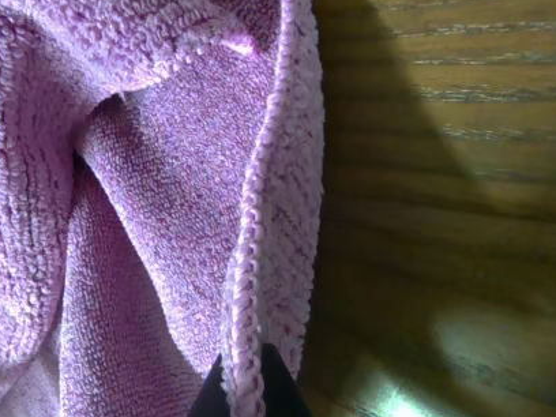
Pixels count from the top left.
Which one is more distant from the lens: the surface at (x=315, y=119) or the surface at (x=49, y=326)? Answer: surface at (x=49, y=326)
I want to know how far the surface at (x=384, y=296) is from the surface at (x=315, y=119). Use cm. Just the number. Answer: 4.1
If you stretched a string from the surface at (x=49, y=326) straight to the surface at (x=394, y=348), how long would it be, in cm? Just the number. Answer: 12.7
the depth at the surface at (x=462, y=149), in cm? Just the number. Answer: 8.5
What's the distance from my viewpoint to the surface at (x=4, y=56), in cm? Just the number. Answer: 10.6
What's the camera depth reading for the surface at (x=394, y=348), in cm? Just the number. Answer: 9.6
